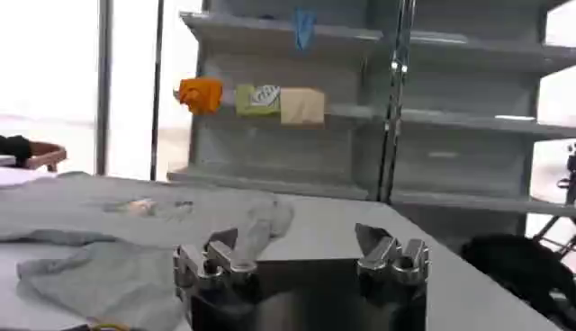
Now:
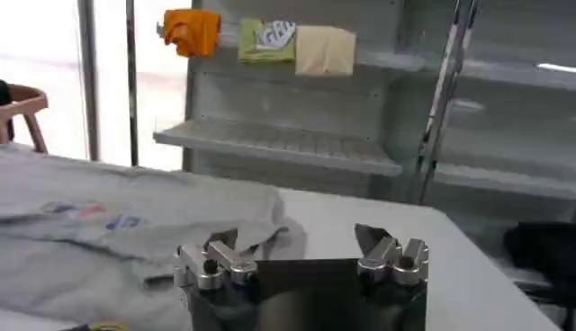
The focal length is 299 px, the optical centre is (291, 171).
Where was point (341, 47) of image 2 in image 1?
[314, 102]
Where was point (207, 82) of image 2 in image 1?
[208, 133]
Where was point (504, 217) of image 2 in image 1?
[460, 235]
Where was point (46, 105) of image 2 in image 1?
[65, 157]
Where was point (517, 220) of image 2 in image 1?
[469, 236]
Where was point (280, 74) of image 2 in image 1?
[267, 125]
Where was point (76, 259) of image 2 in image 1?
[166, 213]
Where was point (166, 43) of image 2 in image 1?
[181, 103]
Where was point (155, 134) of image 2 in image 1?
[168, 173]
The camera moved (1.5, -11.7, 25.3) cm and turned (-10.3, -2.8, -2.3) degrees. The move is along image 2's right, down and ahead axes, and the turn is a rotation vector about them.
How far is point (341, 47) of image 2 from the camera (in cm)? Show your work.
In image 1: (314, 102)
Lens distortion: small
Without the rotation = (314, 102) rotated by (10.3, 2.8, 2.3) degrees = (335, 43)
Parallax in x = 335 - 341 = -6 px, too small to triangulate
Depth ≈ 95.6 cm
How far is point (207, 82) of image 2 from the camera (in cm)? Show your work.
In image 1: (208, 133)
Lens distortion: small
Without the rotation = (208, 133) rotated by (10.3, 2.8, 2.3) degrees = (223, 74)
Parallax in x = 223 - 207 = 16 px
Pixels from centre = 223 - 291 = -68 px
Depth = (focal length · move right - pixels from centre · move ahead) / parallax = (299 · 1.5 - (-68) · 25.3) / 16 = (448.5 - (-1720.4)) / 16 = 2168.9 / 16 = 135.6 cm
